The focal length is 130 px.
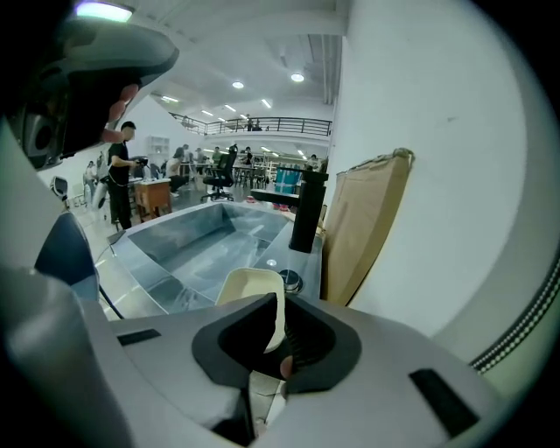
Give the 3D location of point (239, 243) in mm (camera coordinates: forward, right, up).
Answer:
(499, -159, -76)

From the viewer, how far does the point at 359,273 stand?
135mm

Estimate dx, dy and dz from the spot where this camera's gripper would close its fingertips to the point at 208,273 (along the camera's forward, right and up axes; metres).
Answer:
(0.226, -0.194, -0.085)

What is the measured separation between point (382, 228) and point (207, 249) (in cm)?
48.2

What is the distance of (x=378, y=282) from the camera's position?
0.336 ft

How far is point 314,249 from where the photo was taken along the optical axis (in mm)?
301

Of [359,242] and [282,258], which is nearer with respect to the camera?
[359,242]

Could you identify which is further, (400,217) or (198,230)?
(198,230)

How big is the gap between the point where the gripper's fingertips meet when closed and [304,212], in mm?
179

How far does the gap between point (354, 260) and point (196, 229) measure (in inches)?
20.42

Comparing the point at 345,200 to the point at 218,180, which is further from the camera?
the point at 218,180

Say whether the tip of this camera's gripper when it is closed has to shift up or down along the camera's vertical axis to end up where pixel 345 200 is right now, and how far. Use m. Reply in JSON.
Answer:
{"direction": "up", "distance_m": 0.110}

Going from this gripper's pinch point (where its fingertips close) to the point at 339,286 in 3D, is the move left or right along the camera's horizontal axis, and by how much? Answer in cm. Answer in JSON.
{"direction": "right", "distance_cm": 9.4}

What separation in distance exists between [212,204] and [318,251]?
0.476 meters

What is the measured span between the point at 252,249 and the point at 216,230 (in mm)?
209

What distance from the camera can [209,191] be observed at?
2.907 metres

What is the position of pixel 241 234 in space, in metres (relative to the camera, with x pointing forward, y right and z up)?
(0.561, -0.165, -0.046)

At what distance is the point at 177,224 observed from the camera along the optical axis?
370 mm

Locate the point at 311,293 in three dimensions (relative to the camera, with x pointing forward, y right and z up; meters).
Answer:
(0.186, 0.048, -0.107)

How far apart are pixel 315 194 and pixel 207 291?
1.088 feet

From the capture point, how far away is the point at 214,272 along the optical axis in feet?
1.118

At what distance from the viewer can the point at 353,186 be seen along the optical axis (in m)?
0.242

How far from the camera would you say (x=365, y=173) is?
0.182 meters

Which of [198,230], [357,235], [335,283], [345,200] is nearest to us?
[357,235]

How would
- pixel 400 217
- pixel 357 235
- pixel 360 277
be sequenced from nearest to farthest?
pixel 400 217 → pixel 360 277 → pixel 357 235

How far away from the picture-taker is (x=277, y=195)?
0.254 m

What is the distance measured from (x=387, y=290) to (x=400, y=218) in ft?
0.206
